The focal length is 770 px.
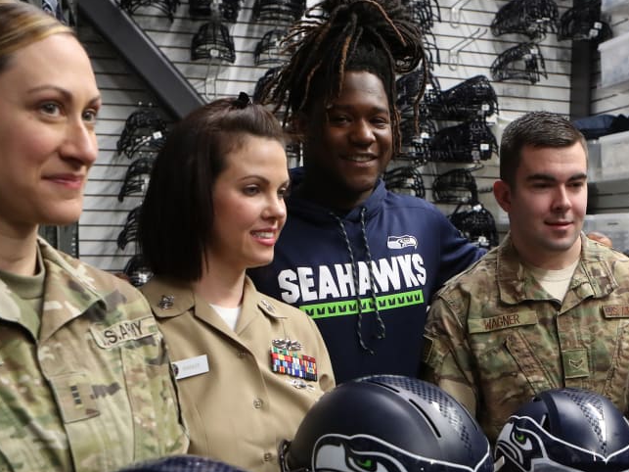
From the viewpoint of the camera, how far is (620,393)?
2.05 m

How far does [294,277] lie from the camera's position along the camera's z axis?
7.34 feet

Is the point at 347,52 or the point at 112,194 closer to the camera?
the point at 347,52

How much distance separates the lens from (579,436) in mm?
1633

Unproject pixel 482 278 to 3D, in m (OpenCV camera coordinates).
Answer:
(0.49, 0.12, 2.21)

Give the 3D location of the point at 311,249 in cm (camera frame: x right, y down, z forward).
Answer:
(0, 4, 228)

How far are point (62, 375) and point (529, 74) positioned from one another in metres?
5.66

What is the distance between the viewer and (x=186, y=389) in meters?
1.71

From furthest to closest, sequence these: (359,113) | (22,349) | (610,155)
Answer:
(610,155) > (359,113) > (22,349)

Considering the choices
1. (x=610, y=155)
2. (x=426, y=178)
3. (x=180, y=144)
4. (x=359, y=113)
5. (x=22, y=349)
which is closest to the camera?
(x=22, y=349)

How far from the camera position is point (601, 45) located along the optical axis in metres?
5.65

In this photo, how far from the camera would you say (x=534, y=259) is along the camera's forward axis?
2177 mm

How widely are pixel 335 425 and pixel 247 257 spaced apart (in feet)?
1.58

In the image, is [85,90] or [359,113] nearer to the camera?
[85,90]

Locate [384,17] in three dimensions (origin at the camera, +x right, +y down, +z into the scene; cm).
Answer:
(23, -69, 247)

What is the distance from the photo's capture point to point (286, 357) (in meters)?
1.82

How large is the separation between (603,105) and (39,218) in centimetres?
592

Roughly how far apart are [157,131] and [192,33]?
882mm

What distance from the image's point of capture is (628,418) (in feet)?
6.58

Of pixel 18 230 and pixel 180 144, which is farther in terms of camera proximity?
pixel 180 144

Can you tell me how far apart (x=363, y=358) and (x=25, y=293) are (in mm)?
1077

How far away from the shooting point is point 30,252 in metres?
1.43

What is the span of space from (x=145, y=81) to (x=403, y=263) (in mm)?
3944
